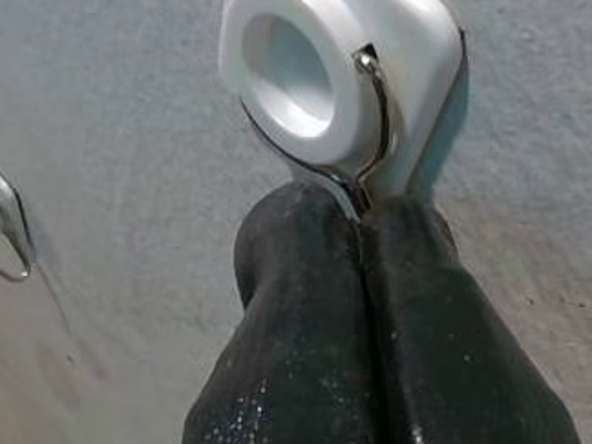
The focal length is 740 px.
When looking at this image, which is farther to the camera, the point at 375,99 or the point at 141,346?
the point at 141,346

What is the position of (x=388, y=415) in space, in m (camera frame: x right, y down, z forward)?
(0.008, 0.017, 0.064)

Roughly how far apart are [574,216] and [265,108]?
0.059 m

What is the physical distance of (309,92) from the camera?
5.20 inches

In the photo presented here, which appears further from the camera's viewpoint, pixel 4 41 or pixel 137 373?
pixel 137 373

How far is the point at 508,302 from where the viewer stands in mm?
133

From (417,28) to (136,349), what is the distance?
261mm

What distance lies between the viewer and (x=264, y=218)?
4.16 inches

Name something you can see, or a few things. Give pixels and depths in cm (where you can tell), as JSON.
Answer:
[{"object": "thin metal ring", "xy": [382, 121]}, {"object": "hook", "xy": [327, 55], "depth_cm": 11.8}]

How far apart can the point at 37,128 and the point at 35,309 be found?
0.203 m

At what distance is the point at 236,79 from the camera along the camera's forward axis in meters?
0.142

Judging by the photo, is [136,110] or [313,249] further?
[136,110]

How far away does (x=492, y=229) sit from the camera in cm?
12.6

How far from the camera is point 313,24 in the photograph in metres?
0.117

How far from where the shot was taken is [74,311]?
0.389m

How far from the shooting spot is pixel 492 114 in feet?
0.370

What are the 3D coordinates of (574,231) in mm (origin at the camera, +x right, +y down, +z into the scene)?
(43, 1, 113)

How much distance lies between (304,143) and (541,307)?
5.1cm
